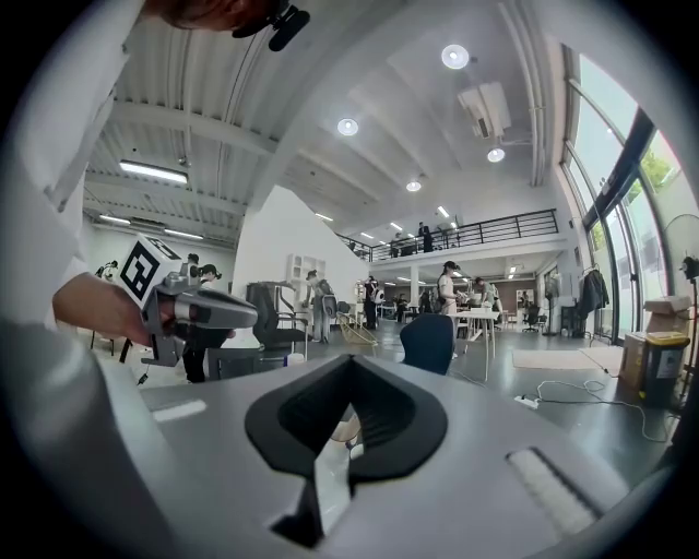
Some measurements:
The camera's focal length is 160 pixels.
Can you measure point column 234, row 207 to point column 374, row 201, in feet? Roughly is fine.
About 22 feet, straight-line.

Can you measure point column 232, row 349 to point column 478, row 192, in feet? Roughly is fine.
About 25 feet, straight-line.

Can you measure point column 293, row 265 to point column 240, row 210, in feet? Roughly is fine.
About 6 feet, straight-line.

how much deeper in the frame is point column 374, row 201 than point column 232, row 349
Measure in feet. Roughly is fine.
Roughly 23 feet farther from the camera.

point column 293, row 265 vs point column 478, row 192, which is further away
I think point column 478, row 192.

